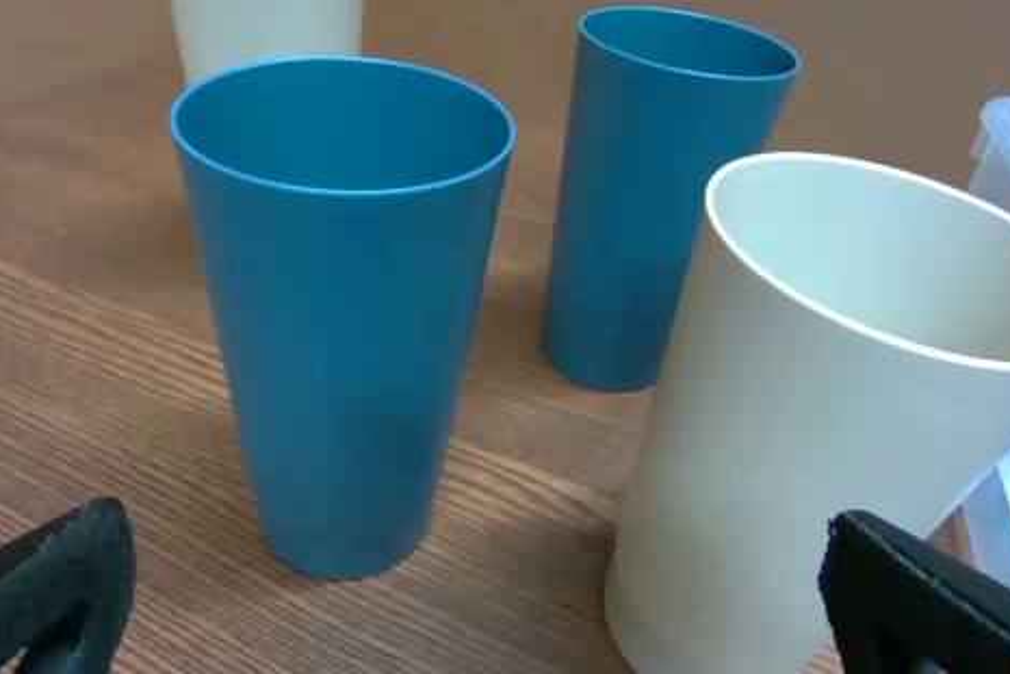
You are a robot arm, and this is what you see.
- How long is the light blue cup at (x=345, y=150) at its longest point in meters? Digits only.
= 0.163
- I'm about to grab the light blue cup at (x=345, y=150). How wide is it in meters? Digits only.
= 0.074
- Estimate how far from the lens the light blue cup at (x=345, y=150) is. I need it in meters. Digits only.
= 0.236
